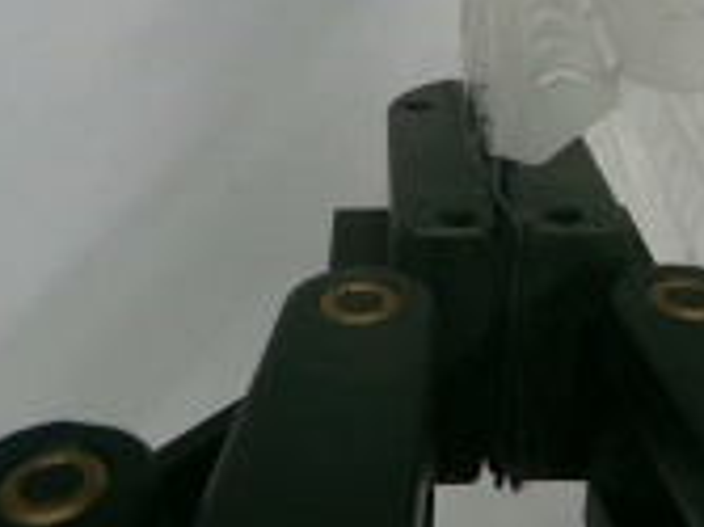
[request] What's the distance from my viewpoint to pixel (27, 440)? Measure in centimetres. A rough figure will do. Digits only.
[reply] 7
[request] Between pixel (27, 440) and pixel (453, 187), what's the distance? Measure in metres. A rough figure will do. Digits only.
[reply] 0.05
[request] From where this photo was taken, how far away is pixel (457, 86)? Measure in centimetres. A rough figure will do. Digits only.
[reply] 13
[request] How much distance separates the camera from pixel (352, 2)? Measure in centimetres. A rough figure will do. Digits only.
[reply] 19
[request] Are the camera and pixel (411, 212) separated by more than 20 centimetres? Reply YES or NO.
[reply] NO
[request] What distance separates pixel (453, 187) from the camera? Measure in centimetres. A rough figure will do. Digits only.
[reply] 9
